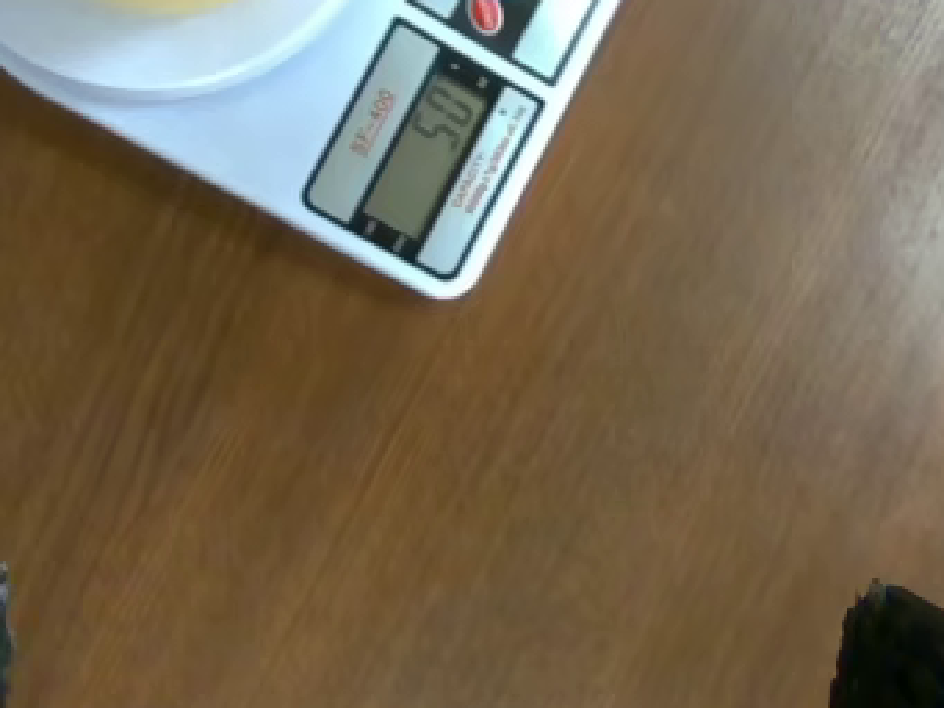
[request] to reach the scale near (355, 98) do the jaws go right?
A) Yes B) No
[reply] B) No
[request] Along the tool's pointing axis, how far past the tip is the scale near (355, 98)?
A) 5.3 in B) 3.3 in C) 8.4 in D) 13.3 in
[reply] C) 8.4 in
